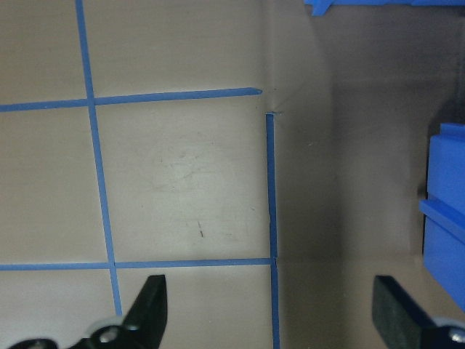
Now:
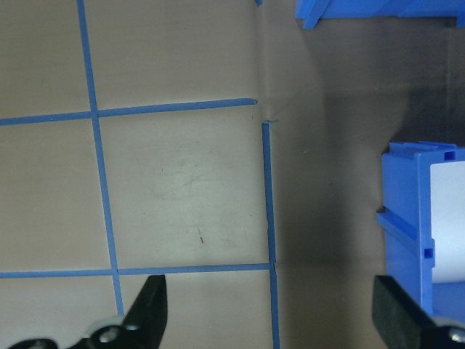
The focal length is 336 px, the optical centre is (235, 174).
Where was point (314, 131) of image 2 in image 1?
[320, 123]
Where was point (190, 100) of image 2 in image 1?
[192, 89]
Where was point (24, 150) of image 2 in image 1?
[17, 138]
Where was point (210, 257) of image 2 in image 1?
[210, 251]
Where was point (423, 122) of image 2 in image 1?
[433, 116]
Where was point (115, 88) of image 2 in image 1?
[113, 74]
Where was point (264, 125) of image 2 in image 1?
[268, 116]
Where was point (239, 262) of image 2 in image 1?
[240, 256]
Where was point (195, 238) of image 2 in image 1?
[194, 231]
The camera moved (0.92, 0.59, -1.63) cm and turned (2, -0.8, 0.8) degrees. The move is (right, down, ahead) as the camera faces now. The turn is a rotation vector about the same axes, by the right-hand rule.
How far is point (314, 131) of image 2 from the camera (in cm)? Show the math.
Same point in image 1: (320, 123)
Lens distortion: small
Without the rotation = (320, 123) rotated by (-2, 0.8, -0.8) degrees = (324, 134)
Parallax in x = 324 − 314 = 10 px
Pixels from centre = 324 − 235 = 89 px
Depth = (focal length × move right − pixels from centre × move ahead) / parallax = (336 × 0.92 − 89 × (-1.63)) / 10 = (309.12 − (-145.07)) / 10 = 454.19 / 10 = 45.4 cm
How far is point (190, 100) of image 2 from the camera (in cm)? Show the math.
Same point in image 1: (192, 89)
Lens distortion: small
Without the rotation = (192, 89) rotated by (-2, 0.8, -0.8) degrees = (196, 102)
Parallax in x = 196 − 190 = 6 px, too small to triangulate
Depth by eye ≈ 46.5 cm
